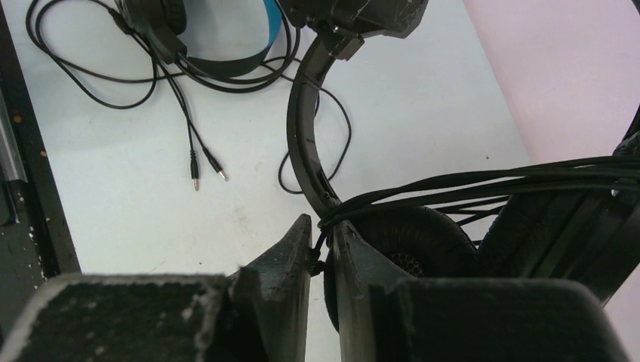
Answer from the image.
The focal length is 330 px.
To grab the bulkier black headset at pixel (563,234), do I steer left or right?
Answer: Right, no doubt.
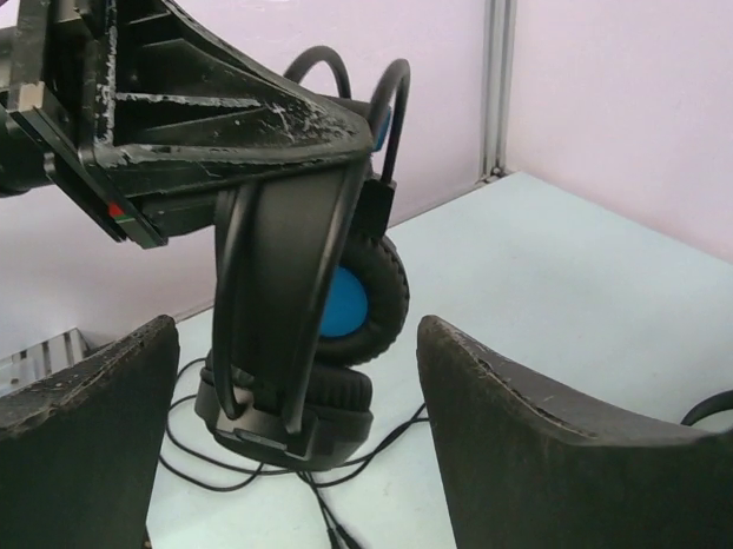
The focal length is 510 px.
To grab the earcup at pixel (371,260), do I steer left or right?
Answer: Right, no doubt.
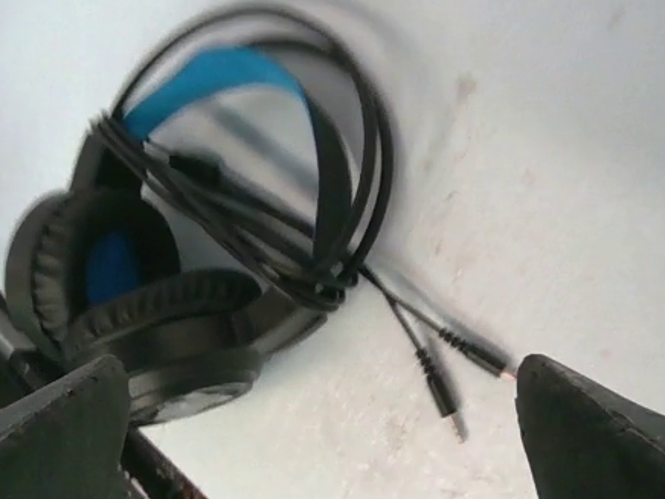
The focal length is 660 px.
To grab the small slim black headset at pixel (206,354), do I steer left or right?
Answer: Left, no doubt.
